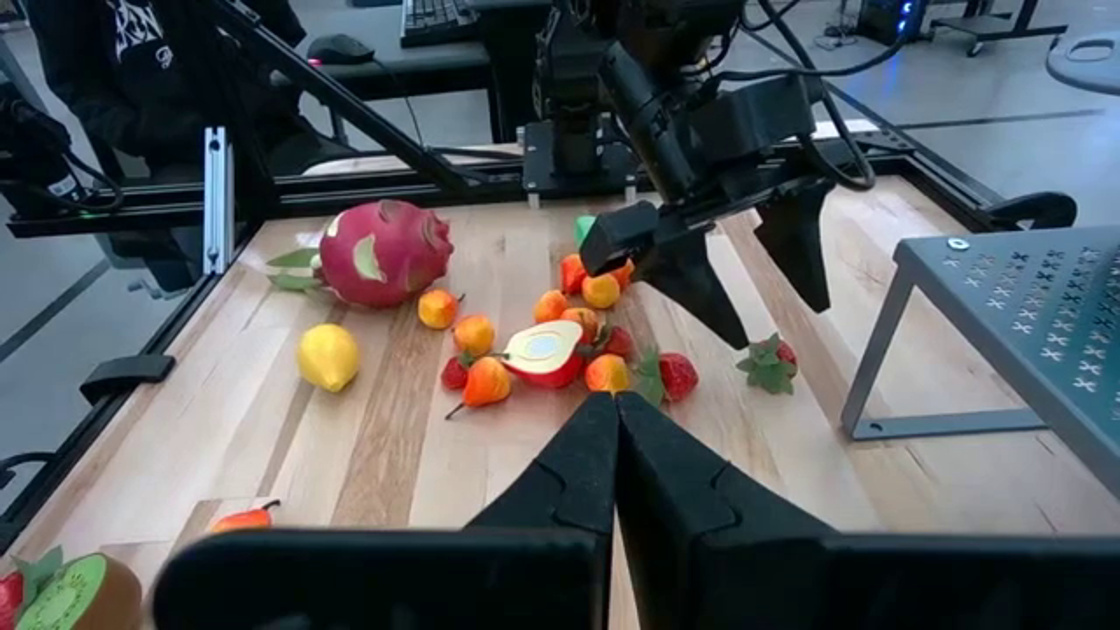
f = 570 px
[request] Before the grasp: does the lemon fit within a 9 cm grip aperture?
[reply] yep
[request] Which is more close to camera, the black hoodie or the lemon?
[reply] the lemon
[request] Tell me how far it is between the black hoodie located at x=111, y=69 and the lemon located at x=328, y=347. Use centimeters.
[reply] about 103.5 cm
